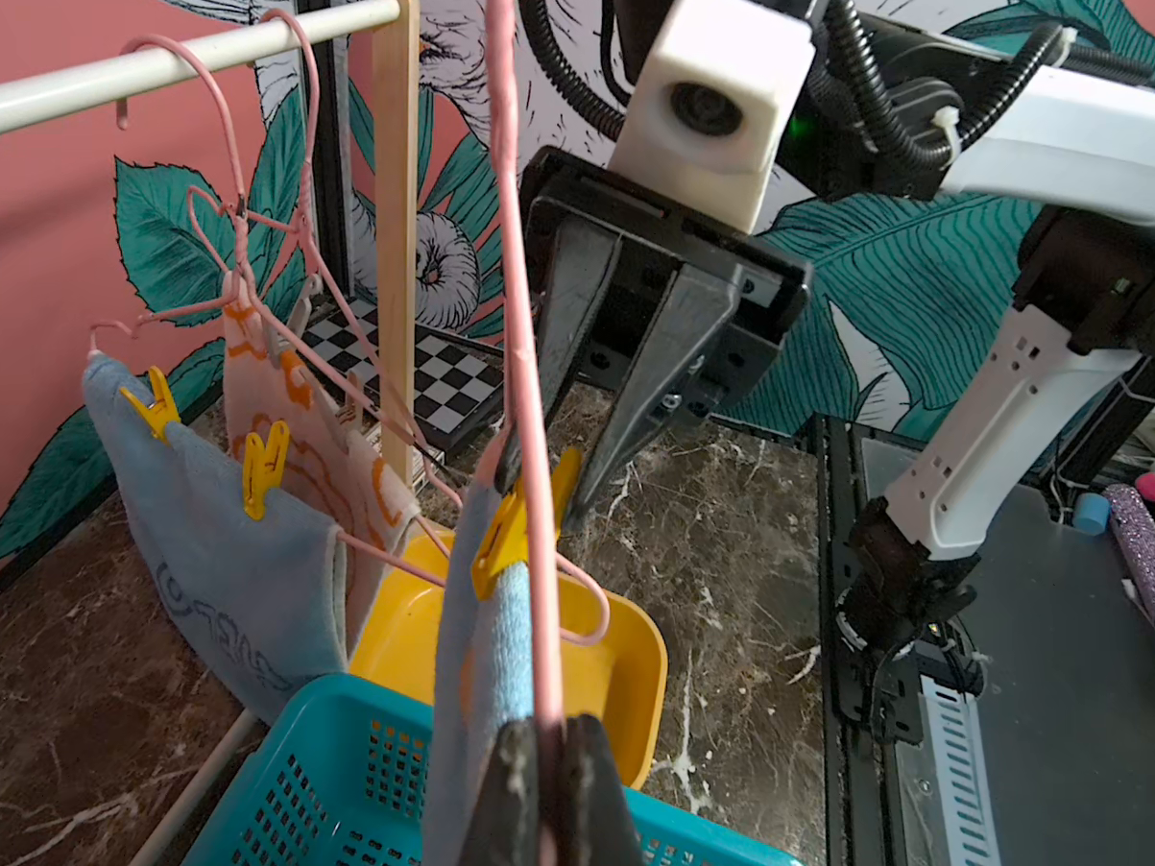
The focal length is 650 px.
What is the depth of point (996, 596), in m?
0.689
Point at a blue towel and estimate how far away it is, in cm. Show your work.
Position in the image: (249, 579)
Opposite edges: (100, 355), (325, 672)
Size in pixels = √((325 − 100)² + (672 − 355)²) = 389 px
Actual size ≈ 24.8 cm
Distance = focal length × actual size / size in pixels = 650 × 24.8 / 389 = 41.4 cm
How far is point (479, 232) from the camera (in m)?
0.917
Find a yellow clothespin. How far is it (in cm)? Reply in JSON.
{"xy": [261, 467], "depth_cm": 38.3}
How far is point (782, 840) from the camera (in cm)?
49.3
